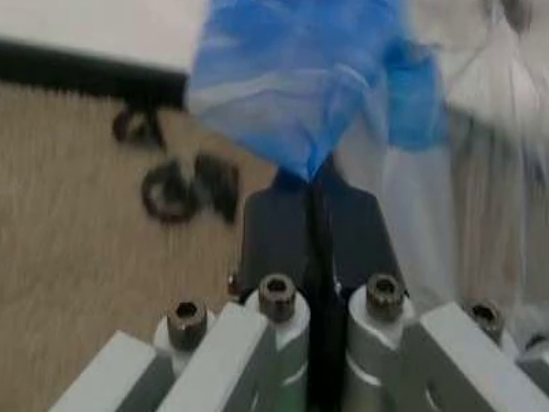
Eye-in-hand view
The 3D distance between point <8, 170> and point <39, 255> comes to 0.081 m.
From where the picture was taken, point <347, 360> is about 0.095 m away.
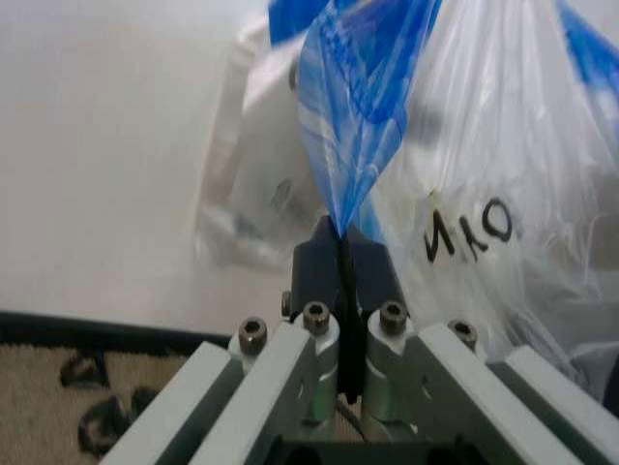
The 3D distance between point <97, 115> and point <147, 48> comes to 0.080 m.
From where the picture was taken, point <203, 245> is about 0.437 m away.
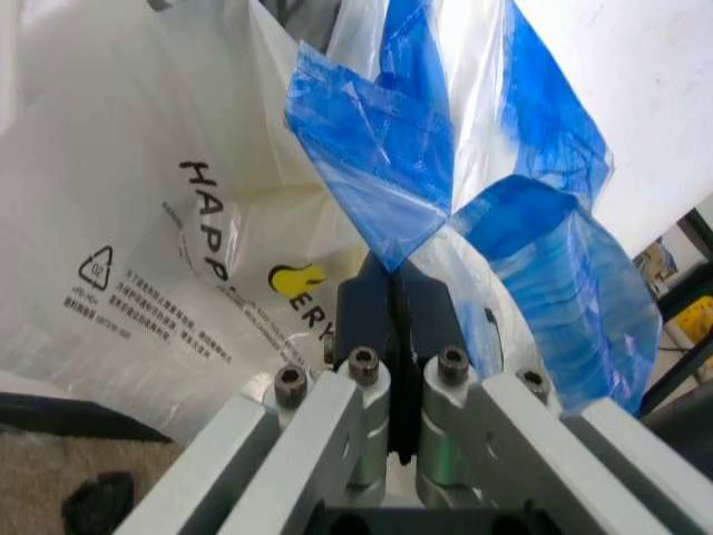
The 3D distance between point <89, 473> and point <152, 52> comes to 0.397 m.
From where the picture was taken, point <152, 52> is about 0.183 m away.
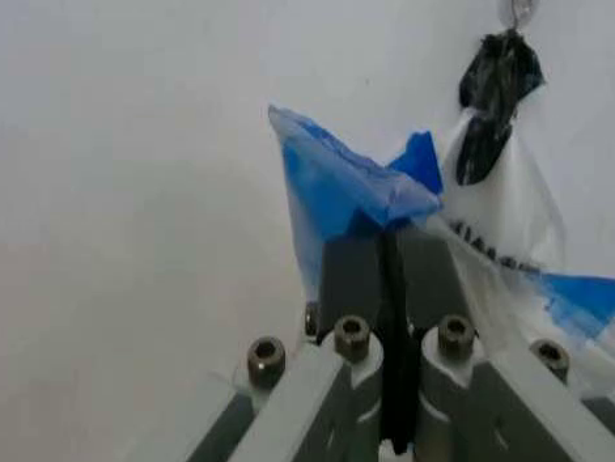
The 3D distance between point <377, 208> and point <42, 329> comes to 0.439 m.
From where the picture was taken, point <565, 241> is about 0.511 m away.
